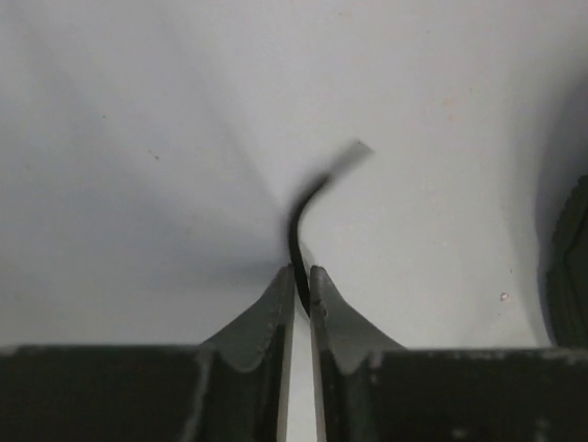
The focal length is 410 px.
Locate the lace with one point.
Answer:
[294,235]

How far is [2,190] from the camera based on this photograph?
0.134 metres

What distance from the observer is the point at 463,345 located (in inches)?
6.87

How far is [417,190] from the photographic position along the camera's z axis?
0.510 ft

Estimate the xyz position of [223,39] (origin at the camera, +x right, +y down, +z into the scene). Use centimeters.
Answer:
(-2.3, -5.9, 13.4)

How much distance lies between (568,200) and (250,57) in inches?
5.10

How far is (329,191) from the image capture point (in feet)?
0.492

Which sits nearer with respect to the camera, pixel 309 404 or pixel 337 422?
pixel 337 422

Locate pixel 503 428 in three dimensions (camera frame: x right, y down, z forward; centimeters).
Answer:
(1.6, 1.6, 3.0)

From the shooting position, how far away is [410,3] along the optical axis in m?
0.140

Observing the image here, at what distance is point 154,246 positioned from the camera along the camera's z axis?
14.5 centimetres

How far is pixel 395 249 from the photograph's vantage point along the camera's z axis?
15.9 centimetres

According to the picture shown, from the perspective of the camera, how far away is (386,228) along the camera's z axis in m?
0.157

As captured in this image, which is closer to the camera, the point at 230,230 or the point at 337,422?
the point at 337,422

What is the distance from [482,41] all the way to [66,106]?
0.477 ft

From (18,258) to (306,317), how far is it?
104 mm

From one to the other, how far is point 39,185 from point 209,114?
2.38 inches

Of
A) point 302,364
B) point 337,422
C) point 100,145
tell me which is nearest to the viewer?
point 337,422
